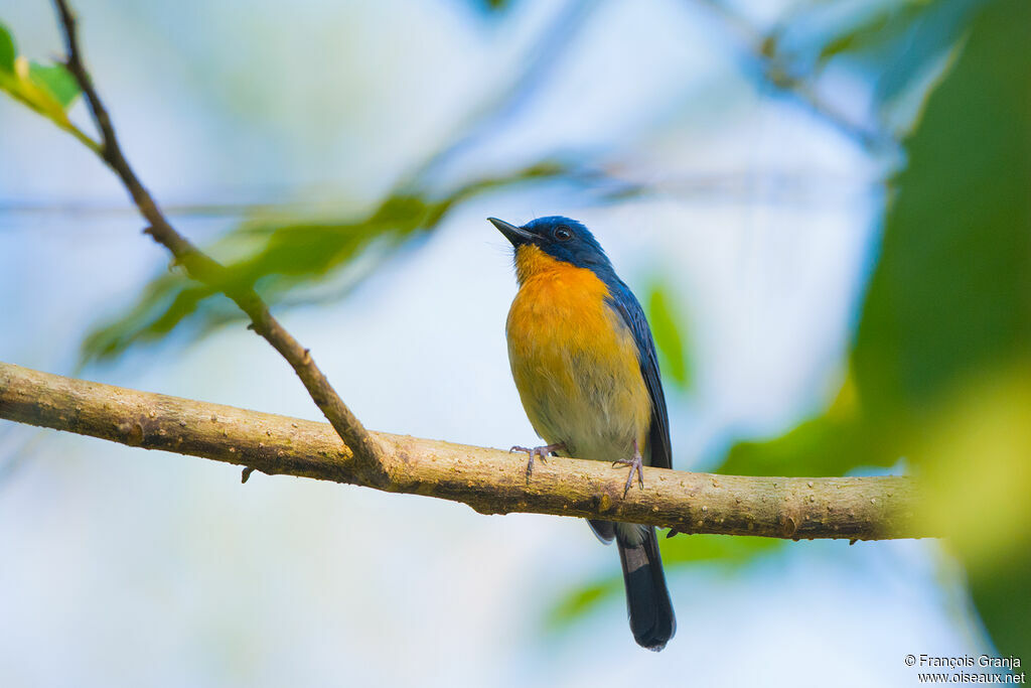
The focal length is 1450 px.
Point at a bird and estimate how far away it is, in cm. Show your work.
Position in the image: (590, 386)
Opposite edges: (544, 219), (664, 646)
Size in pixels = √((664 − 544)² + (646 − 219)²) = 444 px
Real size ≈ 12.8 cm
Distance from the camera = focal length × real size / size in pixels = 1450 × 12.8 / 444 = 41.8 cm
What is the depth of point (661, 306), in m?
0.275
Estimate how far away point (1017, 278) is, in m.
0.175
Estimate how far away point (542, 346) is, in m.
0.412
